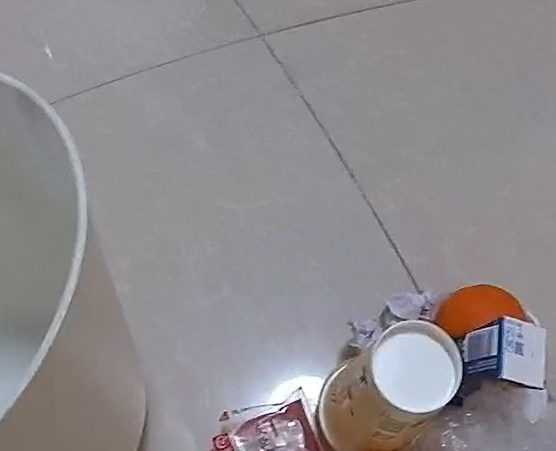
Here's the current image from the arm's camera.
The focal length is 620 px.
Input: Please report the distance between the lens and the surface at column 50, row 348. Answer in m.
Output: 0.212 m
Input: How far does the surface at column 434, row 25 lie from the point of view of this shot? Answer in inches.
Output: 28.0 in
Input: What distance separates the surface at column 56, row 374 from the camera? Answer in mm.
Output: 225 mm
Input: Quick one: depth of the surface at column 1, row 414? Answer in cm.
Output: 19.5 cm
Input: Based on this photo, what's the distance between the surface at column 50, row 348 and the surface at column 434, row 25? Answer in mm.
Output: 630 mm
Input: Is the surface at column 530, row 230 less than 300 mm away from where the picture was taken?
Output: No
